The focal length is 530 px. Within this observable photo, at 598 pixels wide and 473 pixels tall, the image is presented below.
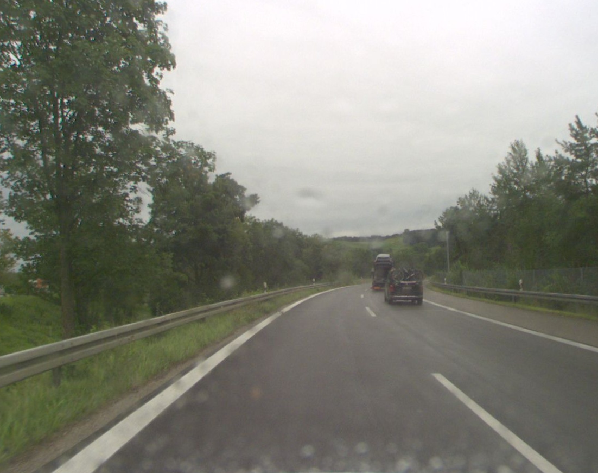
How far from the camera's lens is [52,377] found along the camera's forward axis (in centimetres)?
691

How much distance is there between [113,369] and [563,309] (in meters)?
20.8

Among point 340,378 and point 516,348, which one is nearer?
point 340,378

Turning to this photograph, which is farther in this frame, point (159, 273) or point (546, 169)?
point (546, 169)

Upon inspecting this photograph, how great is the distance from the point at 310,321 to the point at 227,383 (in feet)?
35.5

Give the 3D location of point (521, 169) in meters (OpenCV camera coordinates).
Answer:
(15.47, -4.50, 36.40)

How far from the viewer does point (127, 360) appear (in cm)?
706

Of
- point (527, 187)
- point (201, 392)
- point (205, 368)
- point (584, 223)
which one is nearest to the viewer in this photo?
point (201, 392)

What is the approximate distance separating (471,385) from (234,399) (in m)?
3.35

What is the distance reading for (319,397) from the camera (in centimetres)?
654

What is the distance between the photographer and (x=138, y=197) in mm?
19685

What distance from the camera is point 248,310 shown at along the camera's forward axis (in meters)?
20.0

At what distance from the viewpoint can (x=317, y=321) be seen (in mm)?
18381

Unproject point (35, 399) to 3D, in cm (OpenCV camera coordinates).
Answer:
(-293, 180, 584)

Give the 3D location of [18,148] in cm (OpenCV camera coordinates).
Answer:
(-863, -263, 1676)

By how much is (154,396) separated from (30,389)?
1480 mm

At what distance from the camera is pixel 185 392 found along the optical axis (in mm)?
7019

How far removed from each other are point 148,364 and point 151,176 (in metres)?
11.4

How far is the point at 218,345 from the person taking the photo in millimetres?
11770

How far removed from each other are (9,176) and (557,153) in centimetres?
2655

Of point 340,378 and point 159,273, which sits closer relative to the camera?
point 340,378

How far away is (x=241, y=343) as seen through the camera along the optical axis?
12076mm

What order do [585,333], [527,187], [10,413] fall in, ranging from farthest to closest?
[527,187]
[585,333]
[10,413]
